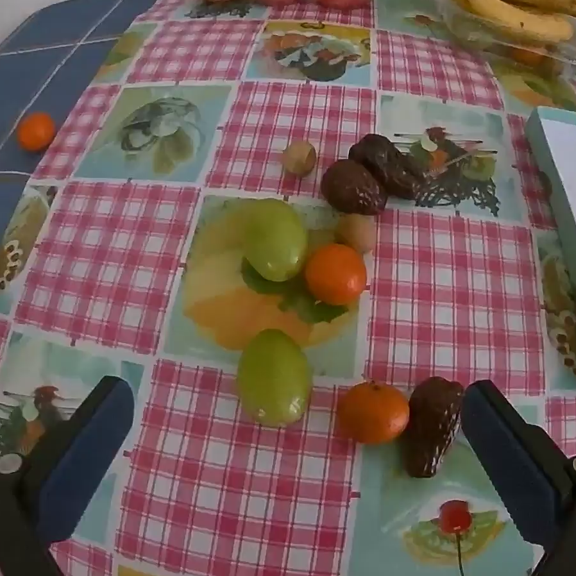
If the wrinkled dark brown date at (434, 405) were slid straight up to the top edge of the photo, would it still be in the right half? Yes.
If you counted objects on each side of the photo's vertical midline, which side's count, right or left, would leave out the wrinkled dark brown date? Left.
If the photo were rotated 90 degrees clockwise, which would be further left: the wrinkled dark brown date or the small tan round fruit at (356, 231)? The wrinkled dark brown date.
